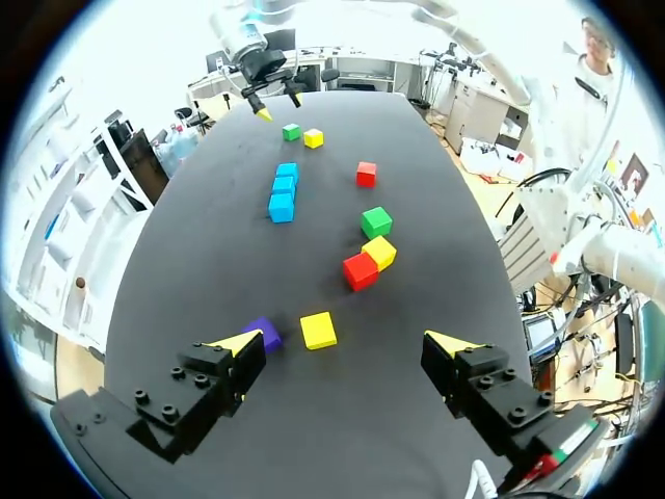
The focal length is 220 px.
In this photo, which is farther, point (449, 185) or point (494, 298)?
point (449, 185)

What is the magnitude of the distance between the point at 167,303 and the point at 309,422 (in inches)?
10.01

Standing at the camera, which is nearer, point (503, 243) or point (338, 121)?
point (338, 121)

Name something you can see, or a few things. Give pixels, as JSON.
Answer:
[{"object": "purple cube", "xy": [265, 333]}]

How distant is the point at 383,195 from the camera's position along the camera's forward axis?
34.9cm

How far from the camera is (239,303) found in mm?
250

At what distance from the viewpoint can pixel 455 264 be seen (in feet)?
0.919

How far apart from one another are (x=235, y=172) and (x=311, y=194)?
0.193 meters

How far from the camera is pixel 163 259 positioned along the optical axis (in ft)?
0.920

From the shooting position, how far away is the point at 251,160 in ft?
1.356

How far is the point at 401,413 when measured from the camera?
0.182m

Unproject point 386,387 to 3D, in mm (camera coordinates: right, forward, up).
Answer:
(46, 200, -142)

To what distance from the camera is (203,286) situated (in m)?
0.259

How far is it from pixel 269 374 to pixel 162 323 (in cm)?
18.2

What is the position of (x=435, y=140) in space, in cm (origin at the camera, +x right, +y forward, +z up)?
(23.8, 47.0, 29.0)

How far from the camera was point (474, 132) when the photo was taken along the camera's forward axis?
1.536 meters

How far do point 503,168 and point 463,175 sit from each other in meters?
0.488

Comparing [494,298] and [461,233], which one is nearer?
[494,298]
